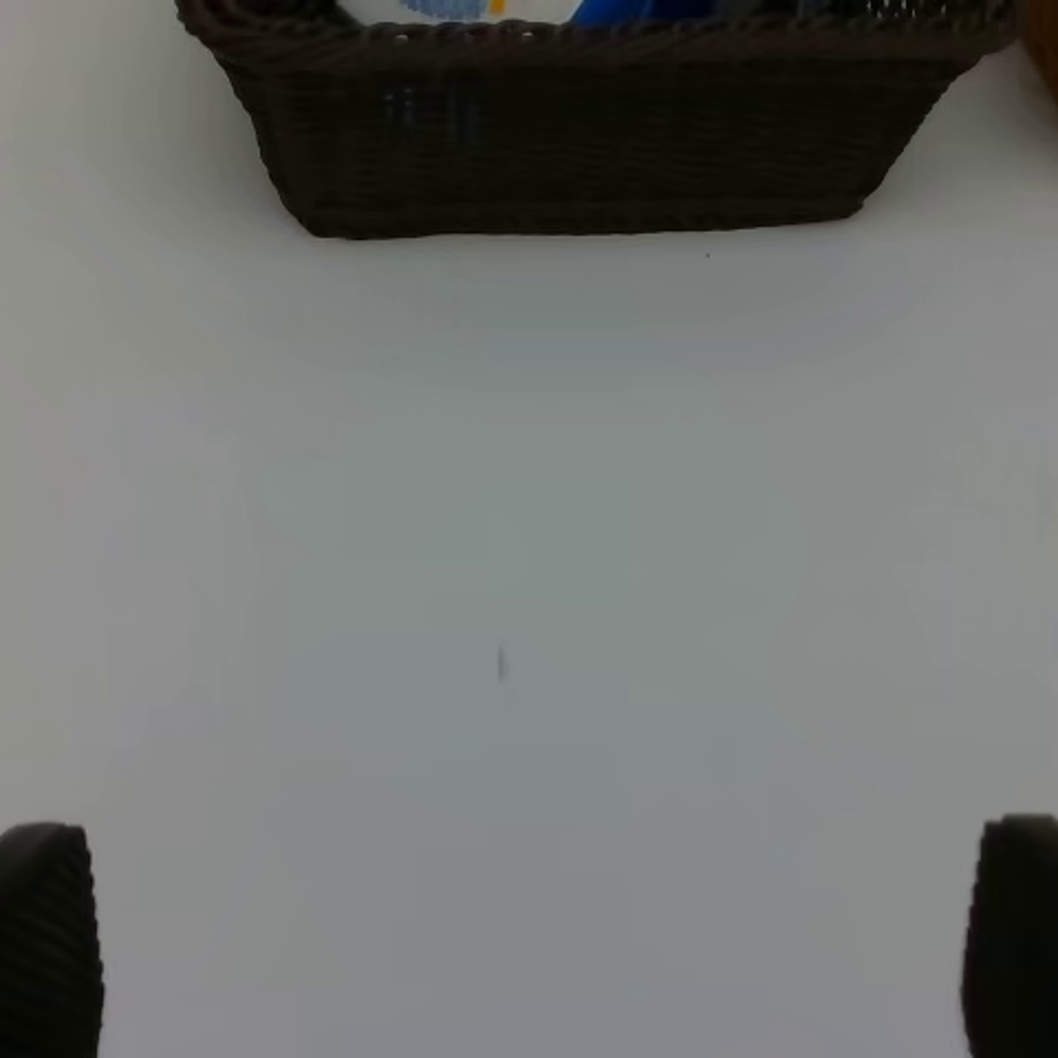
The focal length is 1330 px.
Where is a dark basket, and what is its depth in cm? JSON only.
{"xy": [576, 144], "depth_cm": 50.0}
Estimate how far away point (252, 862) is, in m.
0.383
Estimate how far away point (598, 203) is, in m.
0.531
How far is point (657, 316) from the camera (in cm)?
52.4
